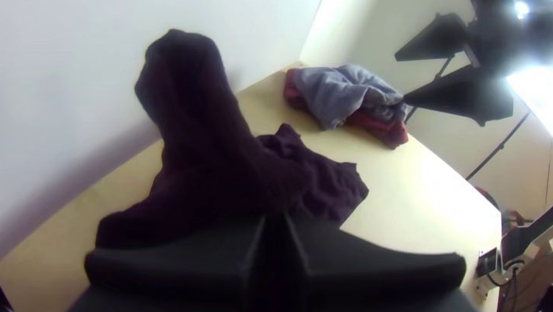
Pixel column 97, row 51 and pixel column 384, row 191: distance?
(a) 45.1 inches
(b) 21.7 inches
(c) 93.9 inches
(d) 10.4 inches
(b) 21.7 inches
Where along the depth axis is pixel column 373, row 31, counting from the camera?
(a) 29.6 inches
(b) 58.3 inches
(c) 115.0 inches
(b) 58.3 inches
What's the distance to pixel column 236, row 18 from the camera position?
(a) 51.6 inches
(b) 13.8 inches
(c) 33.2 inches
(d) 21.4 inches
(d) 21.4 inches
